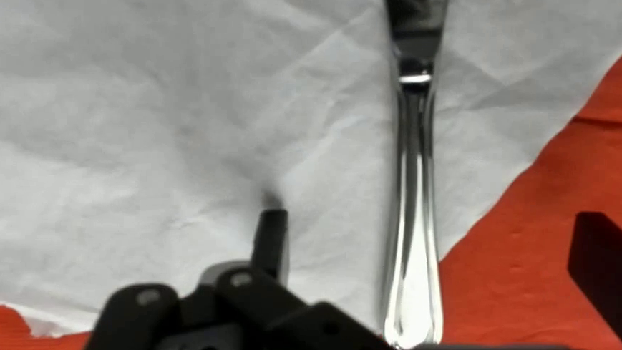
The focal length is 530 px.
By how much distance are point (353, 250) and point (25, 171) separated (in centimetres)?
9.7

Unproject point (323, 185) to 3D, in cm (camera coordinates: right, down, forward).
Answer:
(0.4, 0.3, 15.4)

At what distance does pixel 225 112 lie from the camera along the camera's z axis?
5.55 inches

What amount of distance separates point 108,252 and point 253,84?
7.0 cm

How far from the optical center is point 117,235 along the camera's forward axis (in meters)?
0.159

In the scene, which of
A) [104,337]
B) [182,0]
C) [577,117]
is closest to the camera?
[104,337]

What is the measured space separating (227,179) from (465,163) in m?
0.070

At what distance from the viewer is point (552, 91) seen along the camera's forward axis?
14.3 cm

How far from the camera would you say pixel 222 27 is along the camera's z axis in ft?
0.426

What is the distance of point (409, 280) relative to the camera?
17.4 cm

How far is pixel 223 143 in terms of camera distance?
0.145 metres

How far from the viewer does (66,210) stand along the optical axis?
0.503 feet

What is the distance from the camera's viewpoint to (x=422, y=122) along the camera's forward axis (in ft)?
0.474

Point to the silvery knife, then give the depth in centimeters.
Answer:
[414, 190], 15.6 centimeters

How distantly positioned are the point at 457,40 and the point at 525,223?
6.9cm

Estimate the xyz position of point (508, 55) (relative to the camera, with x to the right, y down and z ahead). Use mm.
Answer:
(52, -32, 137)

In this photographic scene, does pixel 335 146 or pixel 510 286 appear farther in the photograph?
pixel 510 286

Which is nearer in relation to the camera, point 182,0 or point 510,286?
point 182,0

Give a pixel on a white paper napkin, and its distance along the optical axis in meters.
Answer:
(122, 98), 0.137 meters
